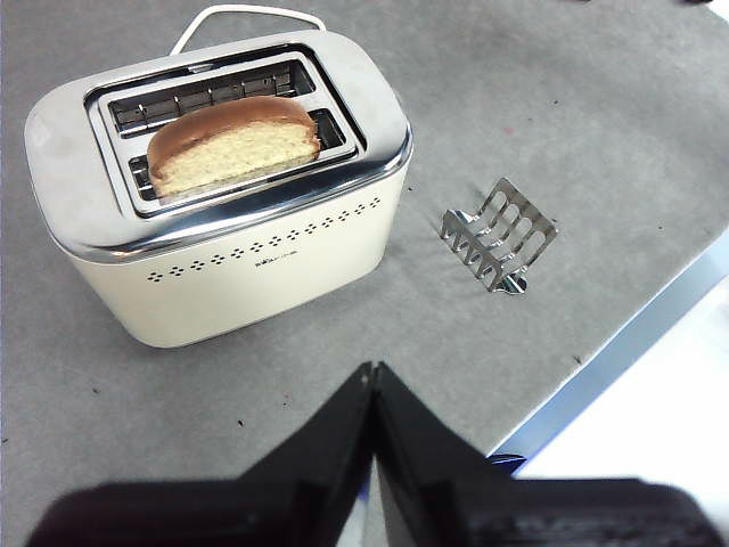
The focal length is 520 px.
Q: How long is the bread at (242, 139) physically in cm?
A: 10.2 centimetres
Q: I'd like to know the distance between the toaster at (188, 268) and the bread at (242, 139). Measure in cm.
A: 9.1 centimetres
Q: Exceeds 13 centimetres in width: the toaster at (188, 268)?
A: Yes
